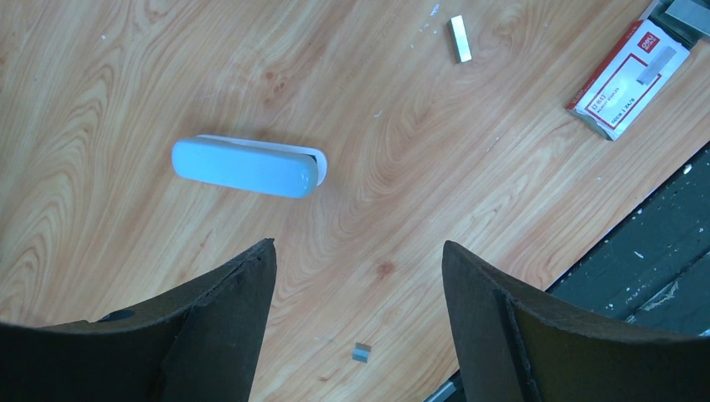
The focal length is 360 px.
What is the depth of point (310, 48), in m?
0.259
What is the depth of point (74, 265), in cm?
32.6
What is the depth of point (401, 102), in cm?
26.5
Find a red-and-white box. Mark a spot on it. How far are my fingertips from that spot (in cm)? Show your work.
Where the fingertips would meet: at (358, 246), depth ≈ 14.9 cm
Red-and-white box: at (646, 56), depth ≈ 23.3 cm
Forward = object depth − fingertip depth = 23.3 − 14.9 = 8.4 cm
Right of the fingertips ≈ 18.8 cm
Down from the fingertips ≈ -11.4 cm
Straight-line distance = √(forward² + right² + down²) = √(8.4² + 18.8² + (-11.4)²) = 23.5 cm
